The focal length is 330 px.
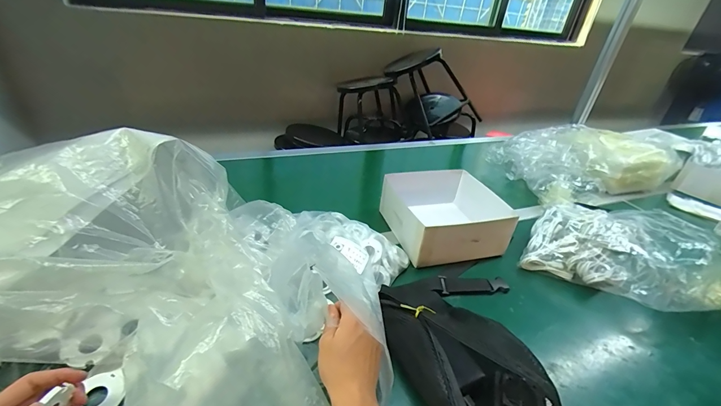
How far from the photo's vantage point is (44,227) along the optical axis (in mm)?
400

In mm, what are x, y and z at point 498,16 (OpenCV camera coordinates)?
(909, -1234, 2168)

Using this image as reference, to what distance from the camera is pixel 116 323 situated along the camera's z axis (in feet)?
1.315

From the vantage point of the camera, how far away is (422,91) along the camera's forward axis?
6.789 feet

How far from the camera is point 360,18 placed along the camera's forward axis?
6.114 ft

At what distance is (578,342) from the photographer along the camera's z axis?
0.509 meters

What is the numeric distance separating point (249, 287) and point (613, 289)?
0.638 meters

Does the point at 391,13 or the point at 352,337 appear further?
the point at 391,13

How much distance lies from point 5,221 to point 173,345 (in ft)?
0.806

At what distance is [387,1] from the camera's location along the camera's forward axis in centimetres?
187.1

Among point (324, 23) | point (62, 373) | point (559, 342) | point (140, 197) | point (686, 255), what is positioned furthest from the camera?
point (324, 23)

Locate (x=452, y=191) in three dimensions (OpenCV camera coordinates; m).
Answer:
(0.225, -0.027, 0.805)

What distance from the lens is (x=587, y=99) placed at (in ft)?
4.770

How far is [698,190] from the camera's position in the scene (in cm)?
101.2

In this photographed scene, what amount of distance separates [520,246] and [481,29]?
6.699 feet

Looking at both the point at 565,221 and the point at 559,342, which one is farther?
the point at 565,221

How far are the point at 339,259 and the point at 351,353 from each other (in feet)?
0.390

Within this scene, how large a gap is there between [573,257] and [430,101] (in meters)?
1.527

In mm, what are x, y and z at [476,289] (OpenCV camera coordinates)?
(203, 151, 573)

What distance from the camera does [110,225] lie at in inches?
17.04

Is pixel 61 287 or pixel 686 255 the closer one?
pixel 61 287

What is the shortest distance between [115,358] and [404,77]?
1.729 metres

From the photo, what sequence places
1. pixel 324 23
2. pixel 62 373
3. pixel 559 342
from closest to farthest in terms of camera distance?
pixel 62 373 < pixel 559 342 < pixel 324 23
